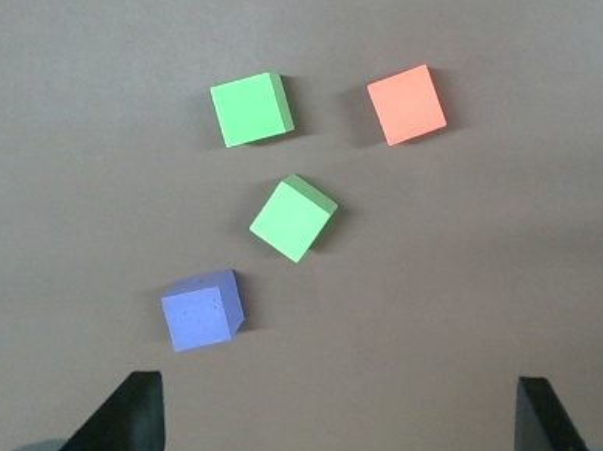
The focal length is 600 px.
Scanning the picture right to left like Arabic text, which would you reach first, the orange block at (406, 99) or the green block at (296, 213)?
The orange block
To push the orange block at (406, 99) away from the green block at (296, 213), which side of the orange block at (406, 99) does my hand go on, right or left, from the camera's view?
Left
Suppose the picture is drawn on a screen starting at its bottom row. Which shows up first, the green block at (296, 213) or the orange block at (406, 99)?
The green block
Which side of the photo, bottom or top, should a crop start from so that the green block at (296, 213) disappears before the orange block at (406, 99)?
Bottom
